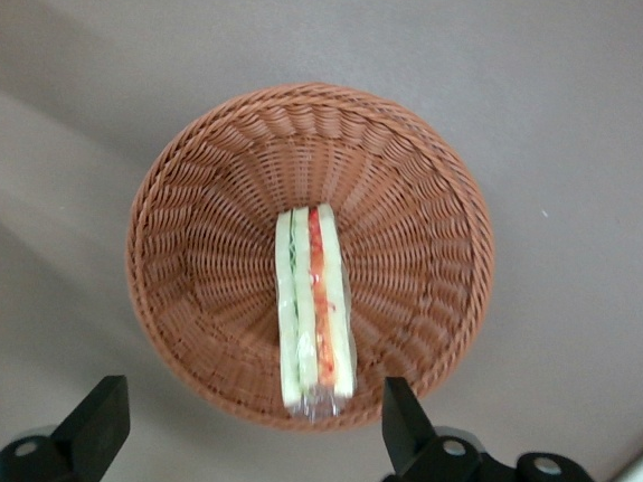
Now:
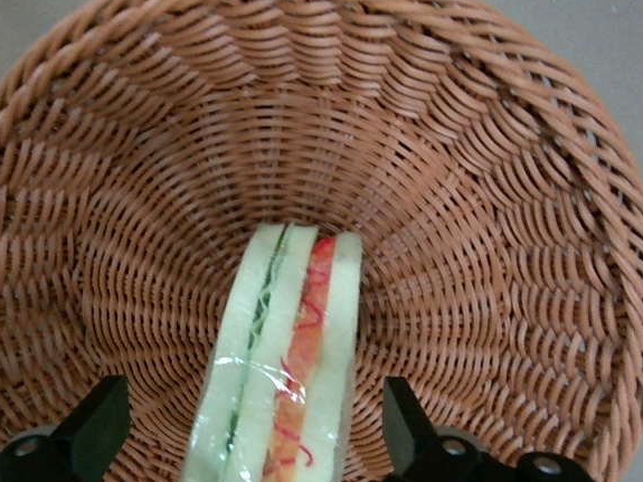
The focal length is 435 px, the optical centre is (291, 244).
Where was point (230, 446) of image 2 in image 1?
[298, 314]
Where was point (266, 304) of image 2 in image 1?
[293, 249]
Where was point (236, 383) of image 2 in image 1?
[291, 287]
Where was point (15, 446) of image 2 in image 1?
on the gripper
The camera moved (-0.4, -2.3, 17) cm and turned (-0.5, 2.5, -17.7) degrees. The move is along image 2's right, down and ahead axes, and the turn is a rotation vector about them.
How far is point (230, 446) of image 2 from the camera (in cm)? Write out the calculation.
In image 1: (298, 314)
Lens distortion: small
With the camera's turn undone = (298, 314) rotated by (0.5, -2.5, 17.7) degrees = (258, 306)
Shift in y = 306 - 446 = -140 px
Pixels from centre = 306 - 244 = 62 px
Depth = (focal length × move down - pixels from centre × move ahead) / shift = (435 × (-2.3) - 62 × 17) / (-140) = (-1000.5 - 1054) / (-140) = -2054.5 / (-140) = 14.7 cm
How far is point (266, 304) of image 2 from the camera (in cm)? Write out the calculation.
In image 1: (293, 249)
Lens distortion: small
With the camera's turn undone = (293, 249) rotated by (0.5, -2.5, 17.7) degrees = (273, 243)
Shift in y = 243 - 304 = -61 px
Pixels from centre = 243 - 244 = -1 px
Depth = (focal length × move down - pixels from centre × move ahead) / shift = (435 × (-2.3) - (-1) × 17) / (-61) = (-1000.5 - (-17)) / (-61) = -983.5 / (-61) = 16.1 cm
